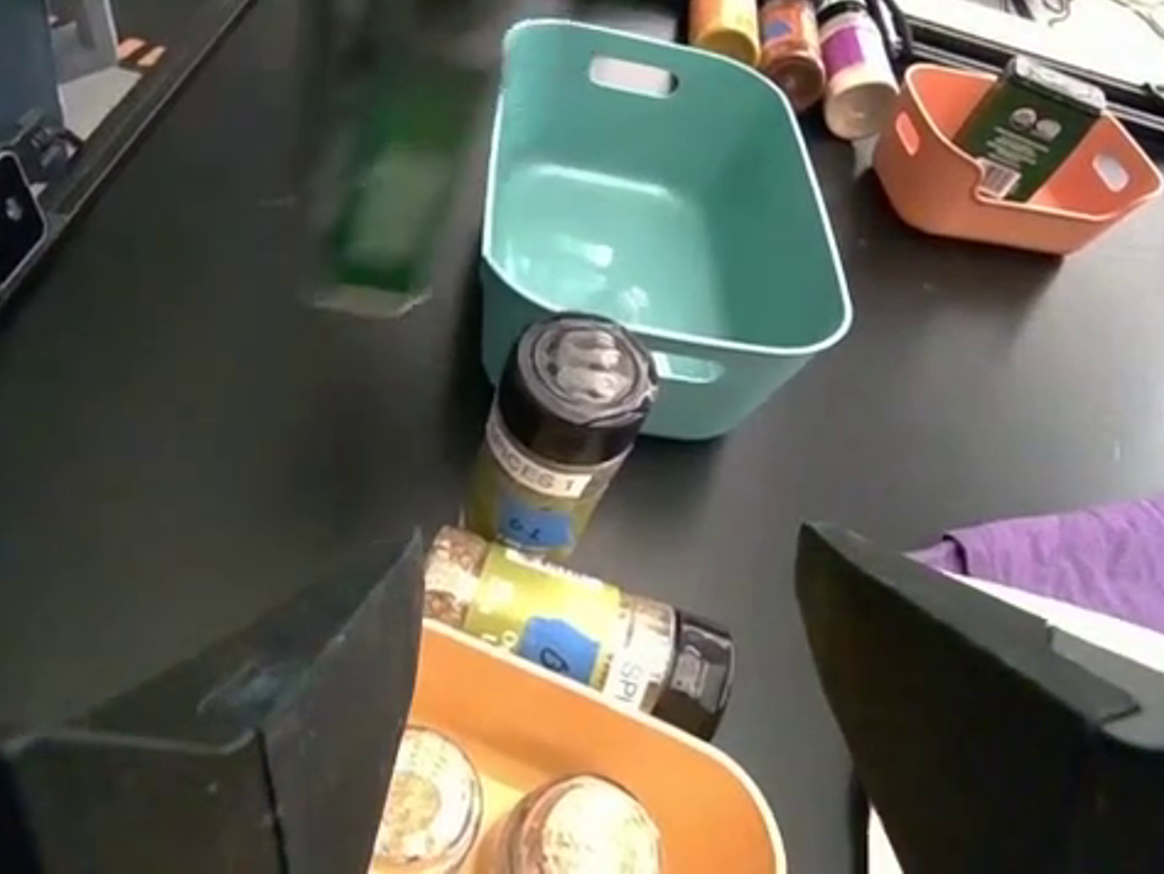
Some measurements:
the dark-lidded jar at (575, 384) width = 4.2 cm.
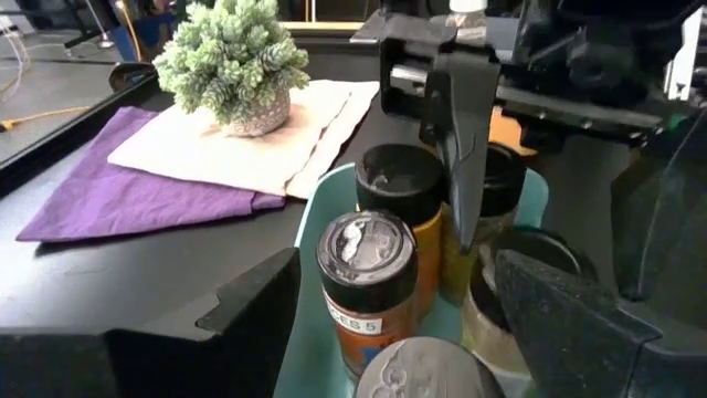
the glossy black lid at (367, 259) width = 4.1 cm.
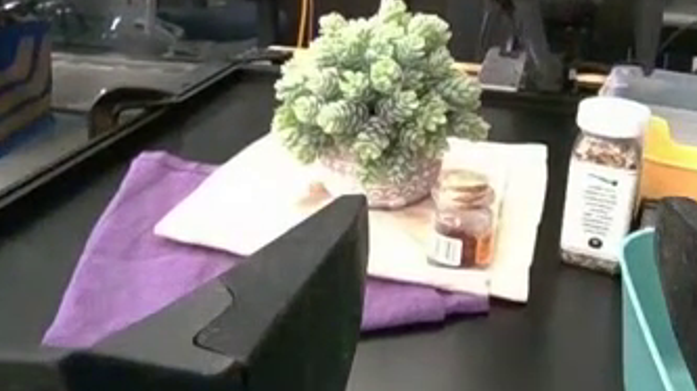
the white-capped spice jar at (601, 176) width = 4.4 cm.
